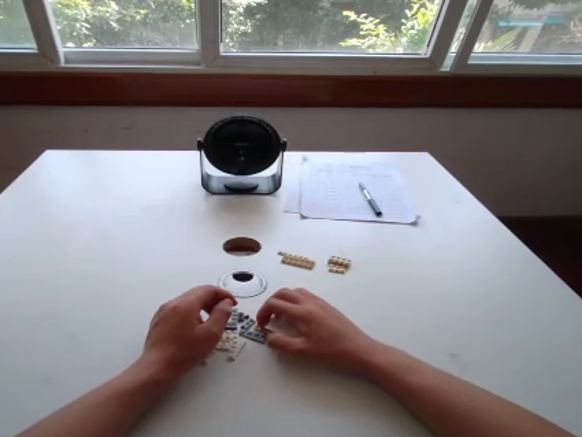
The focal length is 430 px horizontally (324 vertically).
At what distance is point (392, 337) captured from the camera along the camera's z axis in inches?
20.43

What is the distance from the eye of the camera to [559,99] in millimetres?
1901

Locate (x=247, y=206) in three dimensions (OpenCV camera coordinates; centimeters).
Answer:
(-8.6, -2.9, 79.8)

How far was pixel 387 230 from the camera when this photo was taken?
0.734 m

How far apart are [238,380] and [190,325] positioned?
8.7 cm

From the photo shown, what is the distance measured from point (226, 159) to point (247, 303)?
14.39 inches

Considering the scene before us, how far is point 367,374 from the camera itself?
1.345 ft

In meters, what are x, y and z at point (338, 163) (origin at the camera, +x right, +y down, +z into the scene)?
(0.100, -0.163, 0.985)

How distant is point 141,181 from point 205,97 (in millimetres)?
1043

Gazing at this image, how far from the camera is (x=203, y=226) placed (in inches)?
28.39

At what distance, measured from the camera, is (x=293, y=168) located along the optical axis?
3.105 feet

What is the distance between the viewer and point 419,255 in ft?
2.202

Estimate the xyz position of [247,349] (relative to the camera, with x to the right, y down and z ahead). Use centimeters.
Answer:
(-5.2, 20.0, 47.9)

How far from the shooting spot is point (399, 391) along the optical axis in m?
0.394

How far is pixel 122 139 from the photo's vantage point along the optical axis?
4.676ft

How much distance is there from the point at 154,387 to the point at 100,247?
1.149 feet
